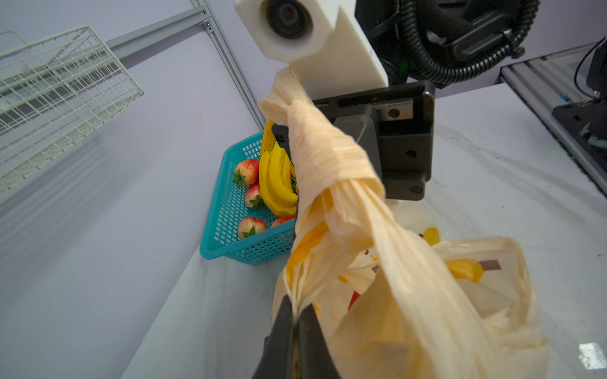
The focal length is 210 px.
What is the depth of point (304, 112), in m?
0.096
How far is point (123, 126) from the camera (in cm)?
42.5
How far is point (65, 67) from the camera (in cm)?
33.3
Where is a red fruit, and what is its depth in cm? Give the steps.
Position in the image: (251, 225)
Opposite edges: (237, 230), (262, 220)
Apparent size = √((262 - 237)² + (230 - 220)²) = 27 px
Real size ≈ 5.1 cm
Distance from the camera = focal length · real size / apparent size = 210 · 5.1 / 27 = 39.7 cm
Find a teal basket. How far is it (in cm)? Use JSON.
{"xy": [226, 200], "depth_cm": 47.0}
